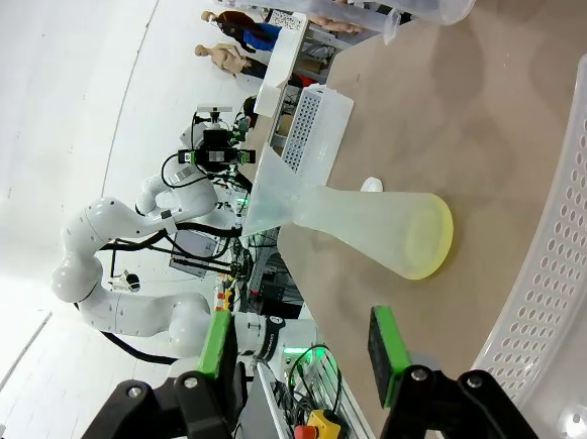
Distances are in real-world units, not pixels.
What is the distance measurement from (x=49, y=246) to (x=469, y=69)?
4.540 metres

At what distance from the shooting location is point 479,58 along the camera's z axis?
39.1cm

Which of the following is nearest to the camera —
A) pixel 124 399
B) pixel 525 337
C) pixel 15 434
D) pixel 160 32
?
pixel 124 399

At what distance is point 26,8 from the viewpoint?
285.5 cm

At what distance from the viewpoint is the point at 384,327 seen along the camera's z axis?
0.123m

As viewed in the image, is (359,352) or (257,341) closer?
(359,352)

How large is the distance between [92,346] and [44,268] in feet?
4.183

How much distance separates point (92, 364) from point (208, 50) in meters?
3.514

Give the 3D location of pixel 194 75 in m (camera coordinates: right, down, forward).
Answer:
(-1.097, -1.622, 3.770)

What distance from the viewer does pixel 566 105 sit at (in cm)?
25.9

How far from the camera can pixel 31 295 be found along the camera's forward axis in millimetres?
3556

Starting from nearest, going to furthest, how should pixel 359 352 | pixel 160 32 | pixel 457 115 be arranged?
1. pixel 457 115
2. pixel 359 352
3. pixel 160 32

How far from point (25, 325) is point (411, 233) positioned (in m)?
4.104

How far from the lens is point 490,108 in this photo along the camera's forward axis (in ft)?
1.191

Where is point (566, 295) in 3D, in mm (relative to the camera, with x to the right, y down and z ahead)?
(199, 53, 209)

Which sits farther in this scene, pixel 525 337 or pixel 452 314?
pixel 452 314

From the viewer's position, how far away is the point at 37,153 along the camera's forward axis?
133.82 inches

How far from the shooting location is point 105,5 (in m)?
3.200

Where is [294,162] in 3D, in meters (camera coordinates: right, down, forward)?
(0.003, -0.152, 0.973)

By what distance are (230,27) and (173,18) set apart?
710mm

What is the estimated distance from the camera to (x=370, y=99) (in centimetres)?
68.7

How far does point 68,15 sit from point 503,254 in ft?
14.853
